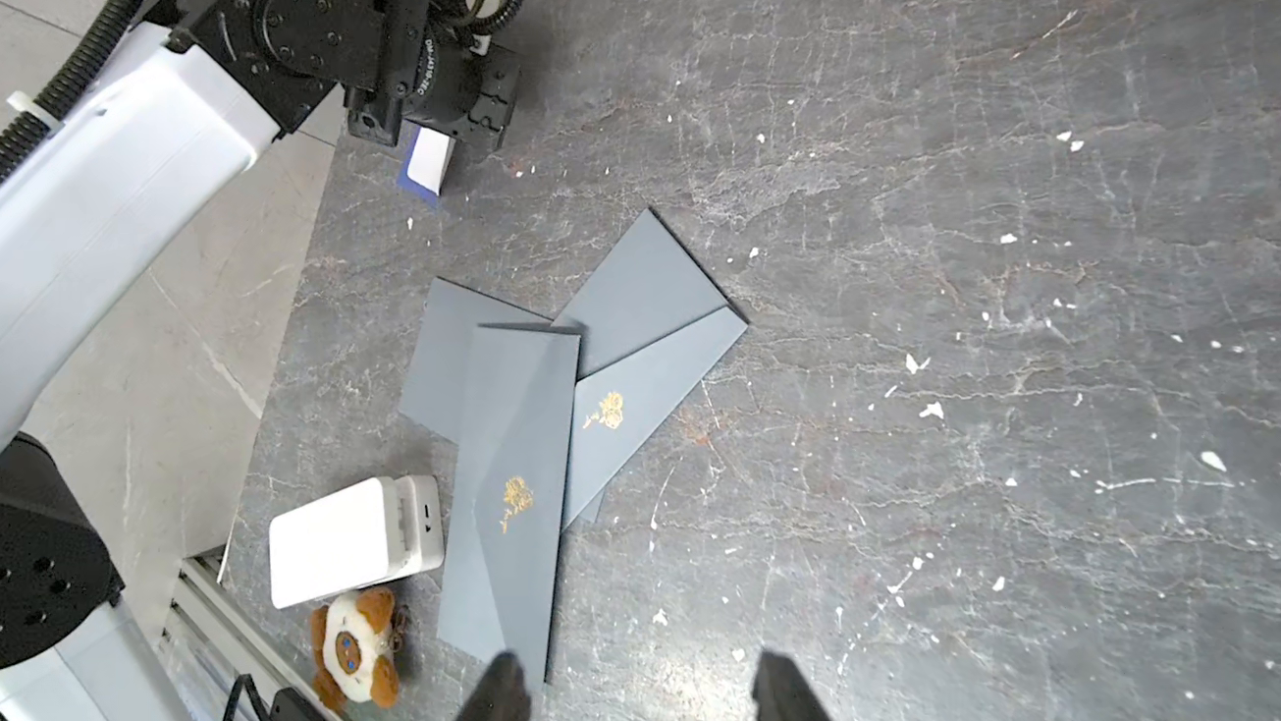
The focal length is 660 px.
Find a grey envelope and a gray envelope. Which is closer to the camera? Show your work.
Grey envelope: at (522, 363), depth ≈ 48.4 cm
Gray envelope: at (634, 392), depth ≈ 43.3 cm
Compare the depths: 43.3 < 48.4
Closer: gray envelope
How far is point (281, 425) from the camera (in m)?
0.64
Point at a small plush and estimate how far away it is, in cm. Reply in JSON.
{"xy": [359, 626], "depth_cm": 48.5}
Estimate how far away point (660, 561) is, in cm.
41.0
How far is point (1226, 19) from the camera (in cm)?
30.5
